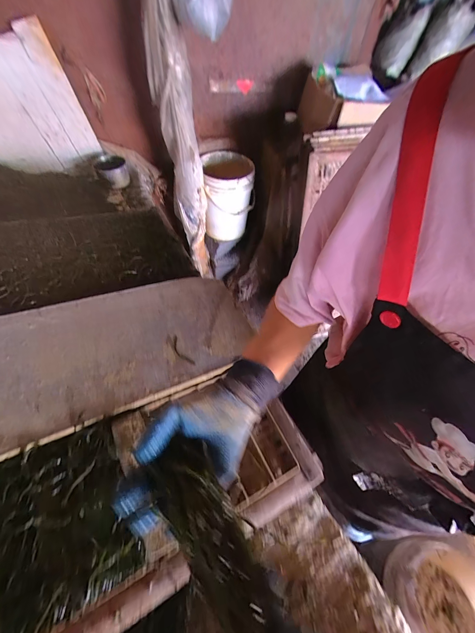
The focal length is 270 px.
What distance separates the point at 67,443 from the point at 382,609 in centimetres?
63.1

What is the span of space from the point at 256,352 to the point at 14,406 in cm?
44.3

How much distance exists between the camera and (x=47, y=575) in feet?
1.16

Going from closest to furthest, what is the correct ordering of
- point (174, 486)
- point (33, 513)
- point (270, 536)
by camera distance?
point (174, 486) → point (33, 513) → point (270, 536)

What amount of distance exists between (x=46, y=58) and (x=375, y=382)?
150.4cm

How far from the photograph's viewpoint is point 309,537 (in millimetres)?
535

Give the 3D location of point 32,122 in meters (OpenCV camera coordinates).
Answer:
(-0.805, -0.762, 1.042)

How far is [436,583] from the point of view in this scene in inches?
31.95

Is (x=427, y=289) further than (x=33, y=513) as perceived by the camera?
No

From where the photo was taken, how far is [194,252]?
59.59 inches

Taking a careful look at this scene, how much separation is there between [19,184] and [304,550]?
54.68 inches

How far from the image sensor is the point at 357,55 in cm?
114.7

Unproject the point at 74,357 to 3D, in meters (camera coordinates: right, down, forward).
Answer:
(-0.331, 0.083, 0.537)

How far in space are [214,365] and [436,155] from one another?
49.7cm

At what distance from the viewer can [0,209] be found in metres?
0.98

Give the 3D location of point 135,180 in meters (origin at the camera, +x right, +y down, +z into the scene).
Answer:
(-0.412, -0.550, 1.070)

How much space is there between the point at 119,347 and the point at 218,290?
293 millimetres

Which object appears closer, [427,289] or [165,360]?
[427,289]

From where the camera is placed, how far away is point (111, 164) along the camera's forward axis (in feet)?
3.57

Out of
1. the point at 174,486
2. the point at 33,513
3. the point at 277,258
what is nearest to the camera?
the point at 174,486

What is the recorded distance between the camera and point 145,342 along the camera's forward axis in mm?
600

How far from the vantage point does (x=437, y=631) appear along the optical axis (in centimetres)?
75.8

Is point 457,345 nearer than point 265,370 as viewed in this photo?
Yes
